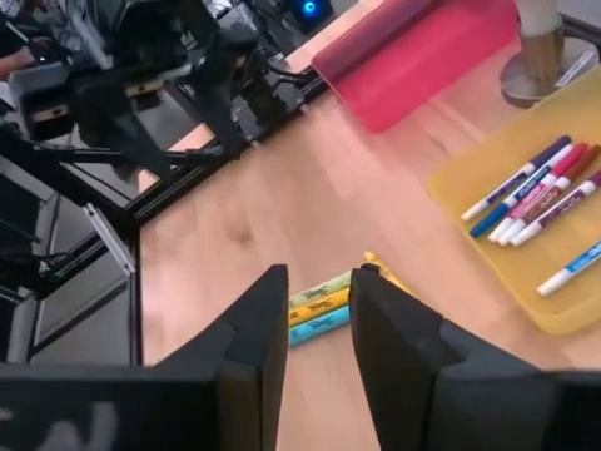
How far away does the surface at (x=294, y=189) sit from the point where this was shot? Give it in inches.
Depth: 24.5 inches.
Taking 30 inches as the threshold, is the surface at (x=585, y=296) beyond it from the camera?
no
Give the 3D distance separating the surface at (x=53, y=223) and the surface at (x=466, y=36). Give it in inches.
It comes to 121.0 inches.
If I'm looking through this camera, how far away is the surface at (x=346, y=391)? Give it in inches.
16.2 inches, roughly.
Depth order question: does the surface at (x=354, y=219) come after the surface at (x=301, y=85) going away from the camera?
no
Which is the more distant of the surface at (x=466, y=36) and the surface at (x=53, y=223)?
The surface at (x=53, y=223) lies farther out.
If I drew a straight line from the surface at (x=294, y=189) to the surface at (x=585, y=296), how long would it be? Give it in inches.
approx 15.2 inches
